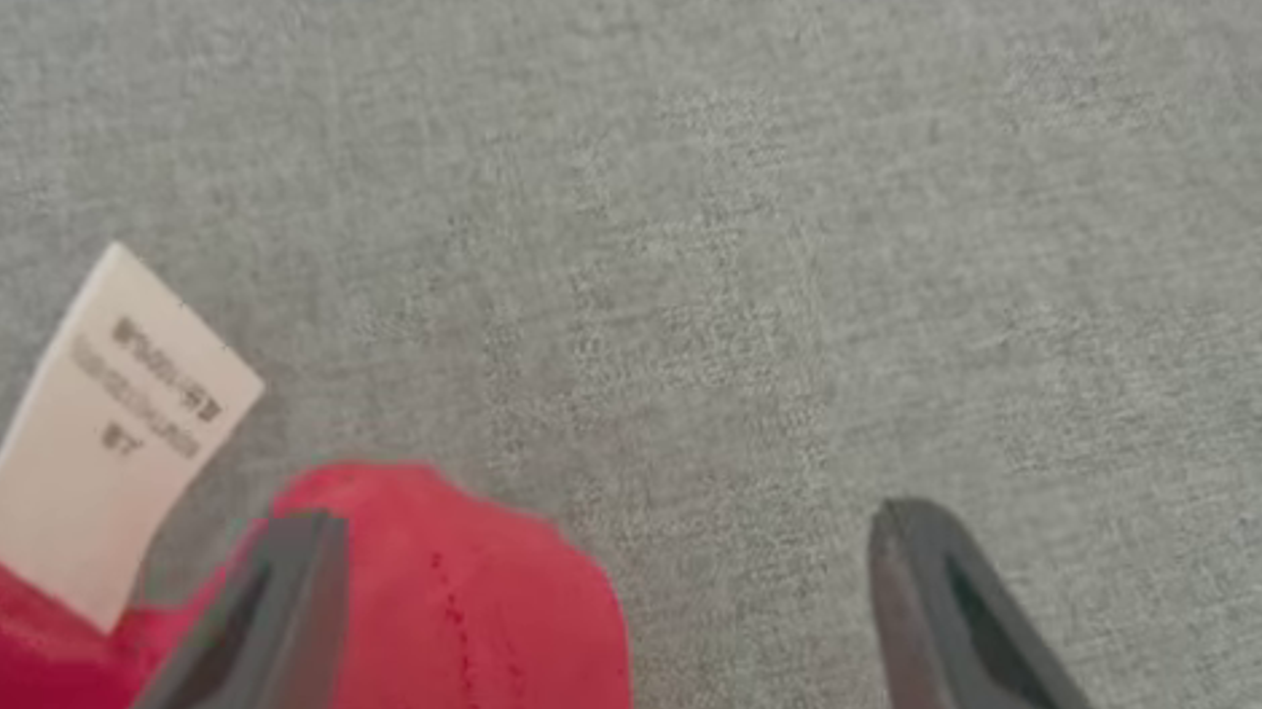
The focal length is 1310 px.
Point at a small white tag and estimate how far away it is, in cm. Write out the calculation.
Position in the image: (135, 401)
Opposite edges: (30, 386), (187, 485)
Size in the image = √((187 - 30)² + (485 - 386)²) = 186 px
True size ≈ 2.4 cm
Distance from the camera = focal length · true size / size in the image = 1310 · 2.4 / 186 = 16.9 cm
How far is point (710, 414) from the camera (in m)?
0.17
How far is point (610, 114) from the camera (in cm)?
19.0
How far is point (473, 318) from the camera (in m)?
0.18
